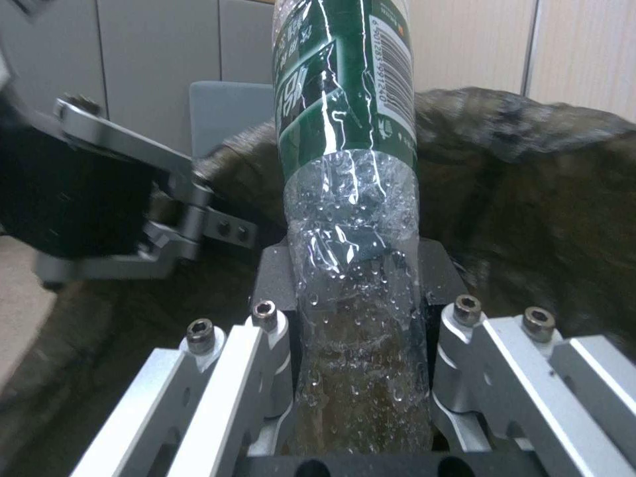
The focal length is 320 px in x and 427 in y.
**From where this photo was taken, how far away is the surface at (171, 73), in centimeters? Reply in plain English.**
The distance from the camera to the surface at (171, 73) is 147 centimeters.

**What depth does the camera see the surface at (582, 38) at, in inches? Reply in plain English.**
The distance from the camera to the surface at (582, 38) is 26 inches.

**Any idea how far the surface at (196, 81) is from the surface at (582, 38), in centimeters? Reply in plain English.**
The surface at (582, 38) lies at a distance from the surface at (196, 81) of about 144 centimeters.

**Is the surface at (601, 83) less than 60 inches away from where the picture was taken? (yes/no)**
yes

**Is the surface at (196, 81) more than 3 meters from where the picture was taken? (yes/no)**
no

